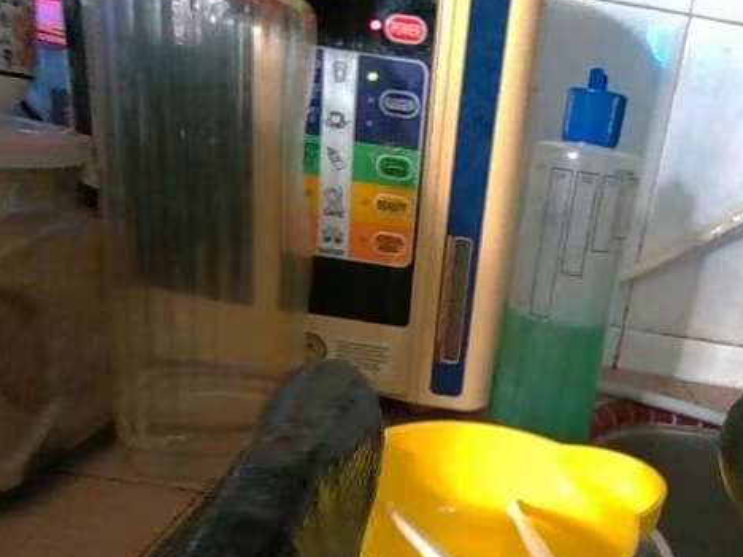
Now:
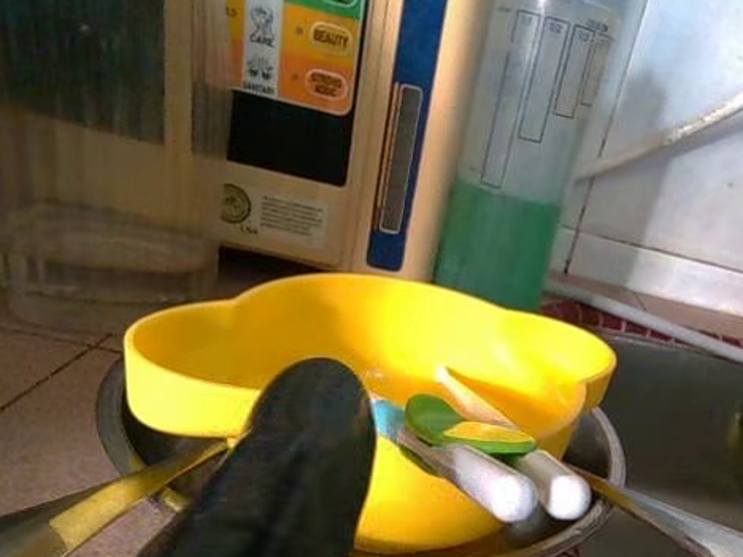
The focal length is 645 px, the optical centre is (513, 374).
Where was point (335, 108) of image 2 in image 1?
[397, 262]
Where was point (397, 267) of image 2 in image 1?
[458, 392]
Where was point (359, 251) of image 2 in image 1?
[423, 381]
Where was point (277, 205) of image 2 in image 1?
[349, 347]
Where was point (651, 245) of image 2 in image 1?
[695, 335]
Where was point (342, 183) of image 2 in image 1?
[405, 324]
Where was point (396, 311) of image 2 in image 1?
[464, 451]
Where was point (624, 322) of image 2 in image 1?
[675, 416]
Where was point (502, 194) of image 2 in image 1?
[550, 322]
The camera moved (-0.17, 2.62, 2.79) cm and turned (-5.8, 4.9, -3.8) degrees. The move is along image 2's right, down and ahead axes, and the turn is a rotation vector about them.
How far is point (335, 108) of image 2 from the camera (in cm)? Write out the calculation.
In image 1: (397, 262)
Lens distortion: small
With the camera's turn undone = (397, 262) rotated by (5.8, -4.9, 3.8) degrees = (346, 181)
Parallax in y = 181 - 108 = 73 px
Pixels from centre = 181 - 374 = -193 px
Depth = (focal length × move down - pixels from centre × move ahead) / parallax = (645 × 2.62 - (-193) × 2.79) / 73 = (1689.9 - (-538.47)) / 73 = 2228.37 / 73 = 30.5 cm
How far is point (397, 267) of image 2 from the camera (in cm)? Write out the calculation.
In image 1: (458, 392)
Lens distortion: small
With the camera's turn undone = (458, 392) rotated by (5.8, -4.9, 3.8) degrees = (403, 321)
Parallax in y = 321 - 267 = 54 px
Pixels from centre = 321 - 374 = -53 px
Depth = (focal length × move down - pixels from centre × move ahead) / parallax = (645 × 2.62 - (-53) × 2.79) / 54 = (1689.9 - (-147.87)) / 54 = 1837.77 / 54 = 34.0 cm
